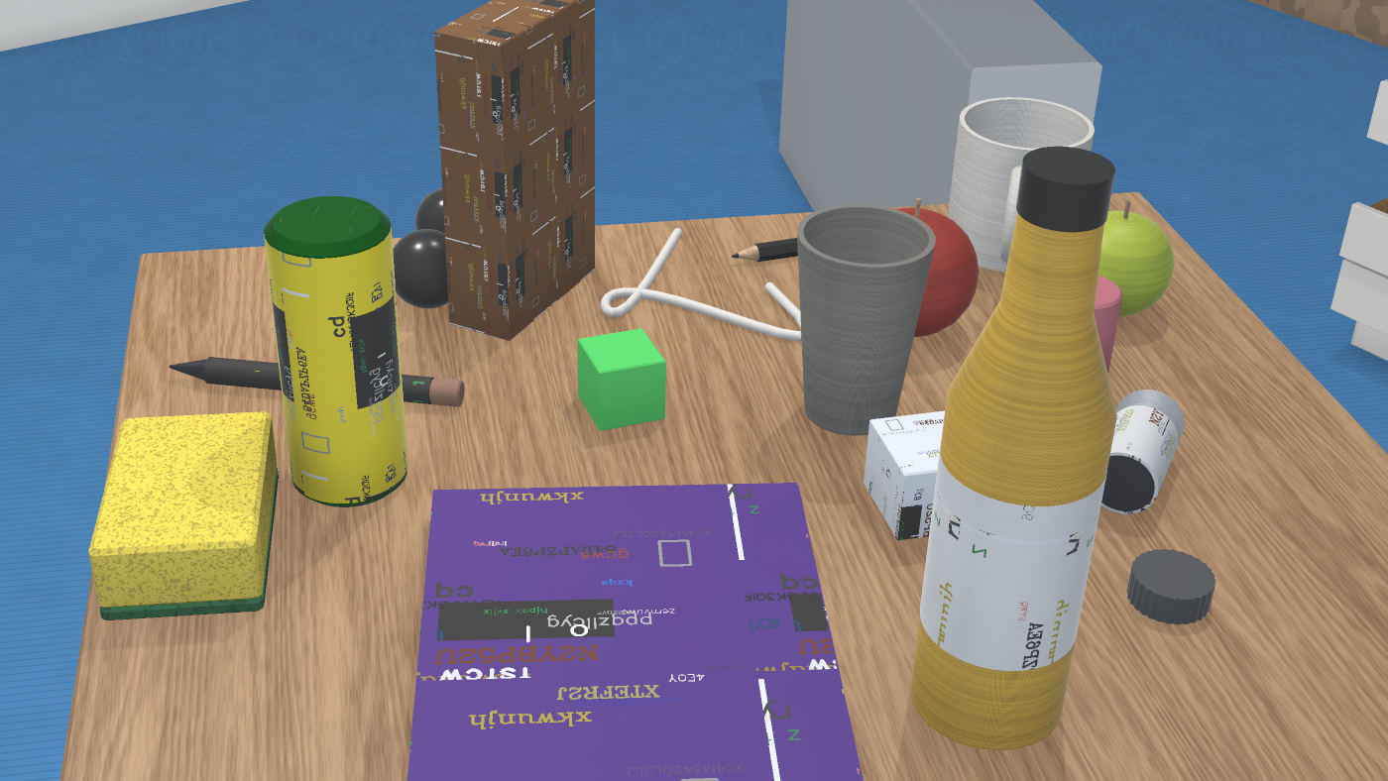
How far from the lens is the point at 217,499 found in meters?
0.728

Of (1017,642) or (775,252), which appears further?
(775,252)

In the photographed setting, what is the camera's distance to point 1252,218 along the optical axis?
8.932 ft

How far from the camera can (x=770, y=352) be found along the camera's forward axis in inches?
36.05

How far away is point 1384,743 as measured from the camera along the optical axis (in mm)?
675

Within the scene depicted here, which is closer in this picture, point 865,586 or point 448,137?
point 865,586

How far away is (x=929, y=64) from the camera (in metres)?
2.099

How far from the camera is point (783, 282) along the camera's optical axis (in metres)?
0.981

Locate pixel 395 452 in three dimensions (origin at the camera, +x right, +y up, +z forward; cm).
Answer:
(-13.5, -2.8, 78.4)

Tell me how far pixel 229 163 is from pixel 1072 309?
2396mm

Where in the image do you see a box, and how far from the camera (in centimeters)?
(517, 159), 87.3 centimeters

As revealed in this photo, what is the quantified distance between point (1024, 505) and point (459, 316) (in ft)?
1.336

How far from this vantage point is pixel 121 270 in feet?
8.109

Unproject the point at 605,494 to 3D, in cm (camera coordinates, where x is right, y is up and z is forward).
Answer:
(-4.0, -4.6, 77.9)

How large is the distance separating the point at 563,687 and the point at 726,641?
70 mm

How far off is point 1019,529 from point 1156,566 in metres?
0.161

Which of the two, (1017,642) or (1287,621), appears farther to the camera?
(1287,621)

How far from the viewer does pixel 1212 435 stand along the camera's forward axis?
2.819 ft
